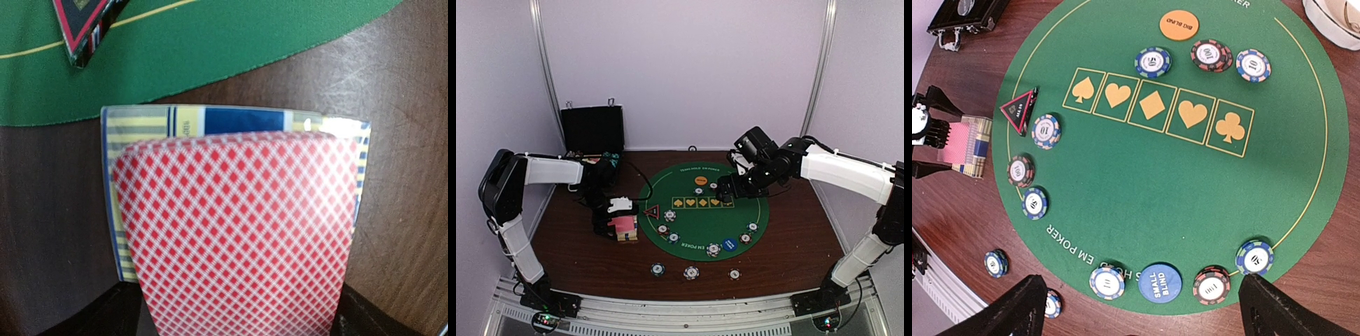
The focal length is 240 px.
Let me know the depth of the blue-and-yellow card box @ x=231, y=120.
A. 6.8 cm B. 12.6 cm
A
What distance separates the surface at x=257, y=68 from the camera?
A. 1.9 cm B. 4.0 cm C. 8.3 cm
C
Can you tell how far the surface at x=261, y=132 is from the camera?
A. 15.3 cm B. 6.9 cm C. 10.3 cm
B
